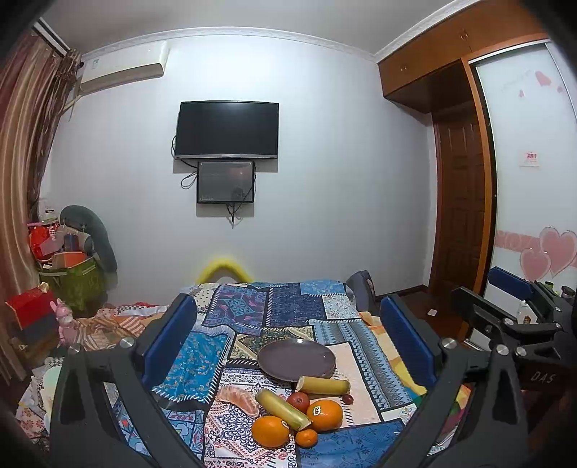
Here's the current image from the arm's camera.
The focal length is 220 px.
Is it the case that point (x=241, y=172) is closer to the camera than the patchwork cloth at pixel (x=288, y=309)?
no

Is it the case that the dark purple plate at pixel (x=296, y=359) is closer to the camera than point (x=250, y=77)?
yes

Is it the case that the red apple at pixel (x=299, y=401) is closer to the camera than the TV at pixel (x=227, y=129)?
yes

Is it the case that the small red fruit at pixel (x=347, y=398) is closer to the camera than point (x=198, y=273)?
yes

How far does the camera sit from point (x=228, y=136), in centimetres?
138.2

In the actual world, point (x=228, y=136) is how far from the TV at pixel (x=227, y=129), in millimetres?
53

